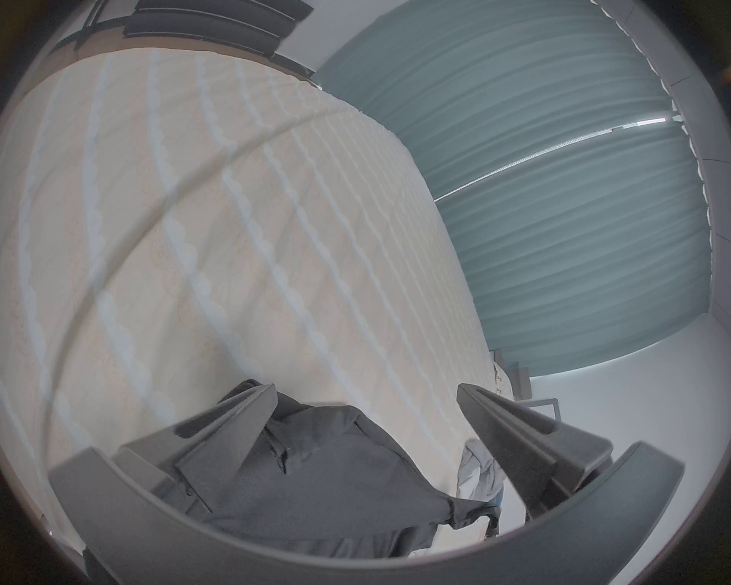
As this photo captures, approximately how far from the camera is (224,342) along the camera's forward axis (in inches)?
5.35

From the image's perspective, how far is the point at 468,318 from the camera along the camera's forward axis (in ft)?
2.727

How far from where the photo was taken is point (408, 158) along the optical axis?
0.842 meters

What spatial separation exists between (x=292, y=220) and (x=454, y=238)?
4.358ft

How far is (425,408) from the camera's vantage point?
342mm

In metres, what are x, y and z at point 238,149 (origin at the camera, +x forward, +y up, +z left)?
(0.177, 0.169, 0.148)

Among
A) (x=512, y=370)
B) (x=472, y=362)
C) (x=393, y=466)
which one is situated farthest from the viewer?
(x=512, y=370)

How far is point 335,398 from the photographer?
20.2 cm

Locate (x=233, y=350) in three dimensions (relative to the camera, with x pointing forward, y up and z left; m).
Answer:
(0.140, -0.048, 0.107)

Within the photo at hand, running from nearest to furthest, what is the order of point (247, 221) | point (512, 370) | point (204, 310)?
1. point (204, 310)
2. point (247, 221)
3. point (512, 370)

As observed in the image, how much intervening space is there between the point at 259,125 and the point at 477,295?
155.3cm

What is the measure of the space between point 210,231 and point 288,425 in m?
0.186

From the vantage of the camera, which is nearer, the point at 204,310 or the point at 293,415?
the point at 204,310

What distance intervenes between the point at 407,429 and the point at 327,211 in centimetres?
37.1

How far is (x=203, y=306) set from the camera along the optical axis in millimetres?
130

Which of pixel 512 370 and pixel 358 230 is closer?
pixel 358 230

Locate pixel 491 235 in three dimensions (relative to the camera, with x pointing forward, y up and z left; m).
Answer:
(1.160, 0.380, -0.853)

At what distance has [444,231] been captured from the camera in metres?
0.944

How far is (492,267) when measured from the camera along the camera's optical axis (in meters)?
1.232

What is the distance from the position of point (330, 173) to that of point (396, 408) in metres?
0.402

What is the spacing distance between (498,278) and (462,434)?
1.137 metres

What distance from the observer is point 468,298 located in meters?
0.968

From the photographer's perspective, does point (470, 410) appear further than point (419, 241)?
No
